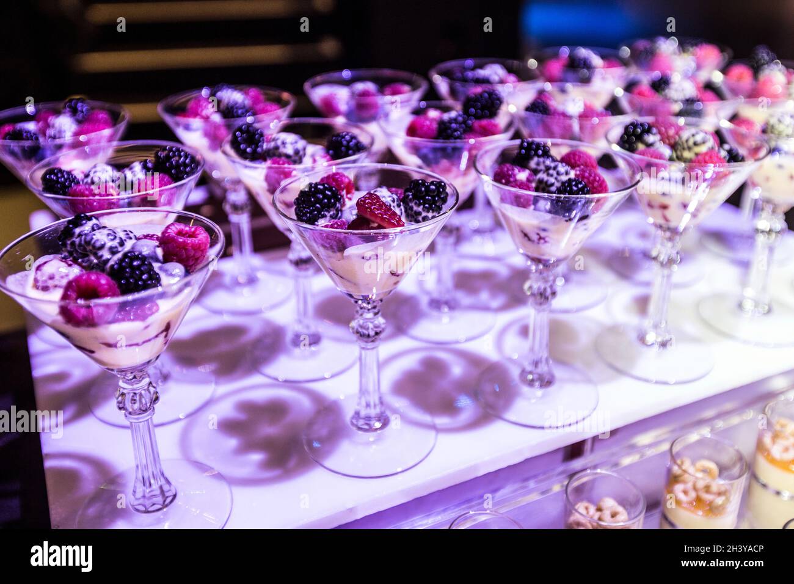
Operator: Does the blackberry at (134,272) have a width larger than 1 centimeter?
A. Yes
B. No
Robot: A.
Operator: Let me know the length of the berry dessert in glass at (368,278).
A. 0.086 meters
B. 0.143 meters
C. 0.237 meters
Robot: B.
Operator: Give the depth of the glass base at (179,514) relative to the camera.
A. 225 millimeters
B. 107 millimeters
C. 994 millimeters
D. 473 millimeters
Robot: D.
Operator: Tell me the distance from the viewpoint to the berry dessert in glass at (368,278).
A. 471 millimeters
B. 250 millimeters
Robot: A.
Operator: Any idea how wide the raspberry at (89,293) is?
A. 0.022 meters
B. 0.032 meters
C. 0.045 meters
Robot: A.
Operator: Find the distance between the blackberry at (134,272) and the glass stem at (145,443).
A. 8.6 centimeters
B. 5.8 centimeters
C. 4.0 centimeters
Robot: A.
